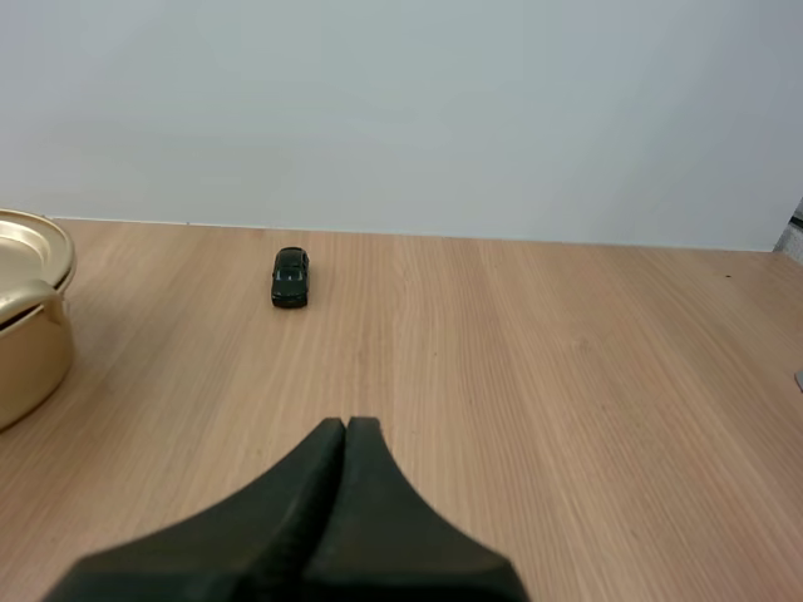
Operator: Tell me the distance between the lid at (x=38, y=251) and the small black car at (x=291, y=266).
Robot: around 163 millimetres
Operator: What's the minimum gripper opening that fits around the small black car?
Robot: around 27 millimetres
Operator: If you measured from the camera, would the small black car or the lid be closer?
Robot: the lid
